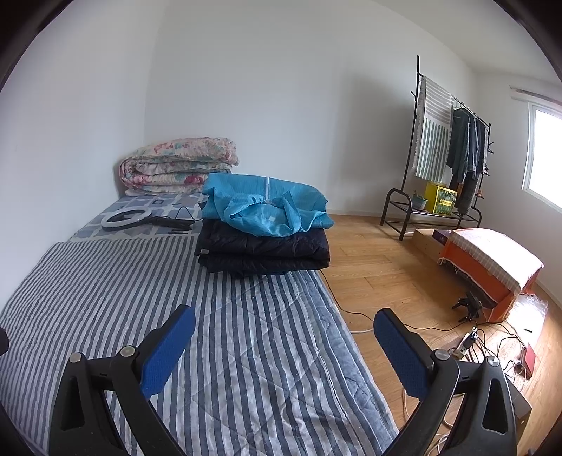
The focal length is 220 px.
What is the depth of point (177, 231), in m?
0.724
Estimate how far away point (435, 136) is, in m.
1.423
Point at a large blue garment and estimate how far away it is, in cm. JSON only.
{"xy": [256, 205], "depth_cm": 49.4}
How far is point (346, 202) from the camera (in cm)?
207.6
